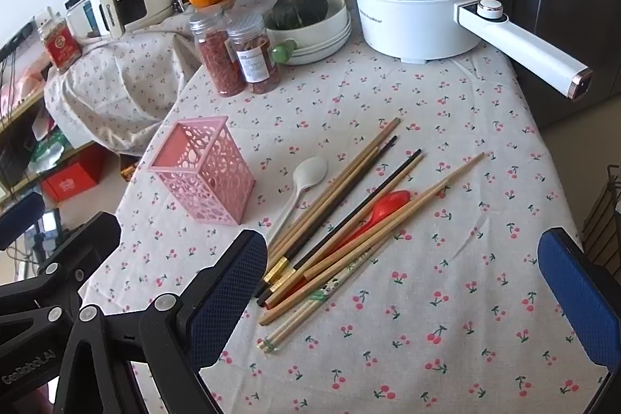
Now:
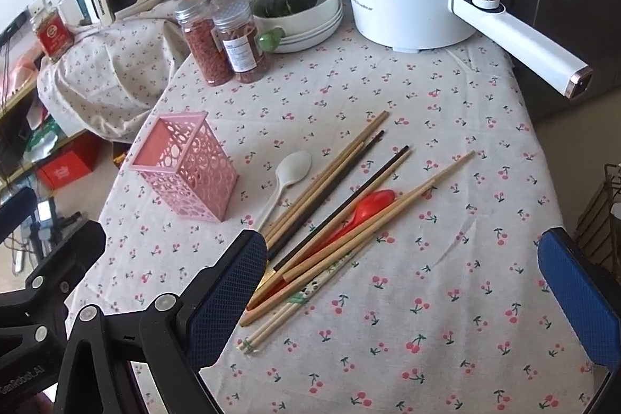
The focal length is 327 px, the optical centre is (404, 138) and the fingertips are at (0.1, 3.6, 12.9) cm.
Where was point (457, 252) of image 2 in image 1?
[472, 246]
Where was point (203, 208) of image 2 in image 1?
[222, 210]
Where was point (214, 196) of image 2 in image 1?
[233, 200]
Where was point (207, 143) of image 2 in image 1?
[227, 147]
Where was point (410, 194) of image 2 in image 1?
[425, 193]
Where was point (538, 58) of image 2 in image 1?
[540, 62]
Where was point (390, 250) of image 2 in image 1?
[407, 247]
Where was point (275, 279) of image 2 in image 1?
[295, 277]
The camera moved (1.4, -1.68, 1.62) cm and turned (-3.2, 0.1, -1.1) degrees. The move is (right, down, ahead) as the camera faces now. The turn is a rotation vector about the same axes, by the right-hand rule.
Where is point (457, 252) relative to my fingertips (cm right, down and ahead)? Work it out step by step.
Match in image 1: (472, 246)
Lens distortion: small
Without the rotation = (472, 246) rotated by (3.2, -0.1, 1.1) degrees = (468, 227)
Disparity in y = 227 - 252 = -25 px
Pixels from centre = 227 - 138 = 89 px
Depth = (focal length * move down - pixels from centre * move ahead) / disparity = (327 * (-1.68) - 89 * 1.62) / (-25) = (-549.36 - 144.18) / (-25) = -693.54 / (-25) = 27.7 cm
Right of the camera ~ 4.8 cm
Down from the camera ~ 10.1 cm
Offset = (right, down, depth) - fingertips = (4.8, 10.1, 27.7) - (0.1, 3.6, 12.9) = (4.7, 6.5, 14.8) cm
Between the fingers? no
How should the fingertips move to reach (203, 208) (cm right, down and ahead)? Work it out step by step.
Match in image 1: (222, 210)
Lens distortion: too large to triangulate
Depth by eye ~ 28.6 cm
Right of the camera ~ -20.6 cm
Down from the camera ~ 7.1 cm
Offset = (right, down, depth) - fingertips = (-20.6, 7.1, 28.6) - (0.1, 3.6, 12.9) = (-20.7, 3.5, 15.7) cm
Between the fingers? no
